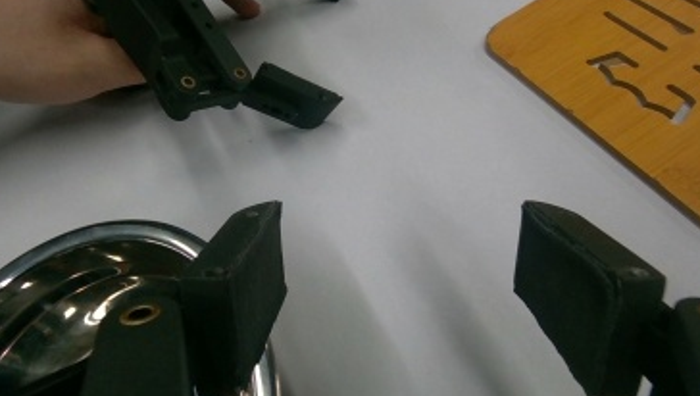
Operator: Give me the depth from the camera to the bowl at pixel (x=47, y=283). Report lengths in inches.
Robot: ~6.5 inches.
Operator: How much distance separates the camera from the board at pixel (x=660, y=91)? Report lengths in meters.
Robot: ~0.167 meters.
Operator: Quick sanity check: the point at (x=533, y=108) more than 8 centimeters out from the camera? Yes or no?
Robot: Yes.
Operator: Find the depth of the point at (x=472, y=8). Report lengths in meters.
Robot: ~0.221 meters.
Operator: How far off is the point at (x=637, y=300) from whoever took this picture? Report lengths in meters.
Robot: ~0.065 meters.
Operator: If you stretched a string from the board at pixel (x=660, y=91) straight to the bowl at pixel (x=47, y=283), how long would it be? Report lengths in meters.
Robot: ~0.257 meters.
